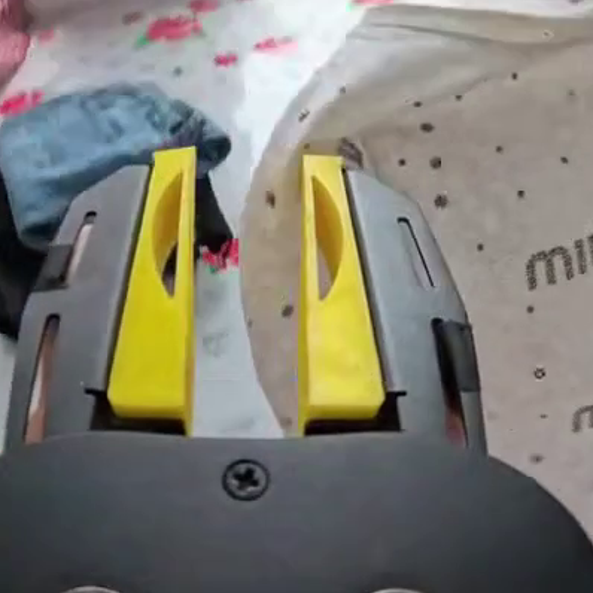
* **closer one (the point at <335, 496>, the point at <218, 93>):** point at <335, 496>
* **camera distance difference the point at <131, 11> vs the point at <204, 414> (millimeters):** 630
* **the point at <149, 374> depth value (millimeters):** 71
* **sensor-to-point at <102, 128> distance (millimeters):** 524
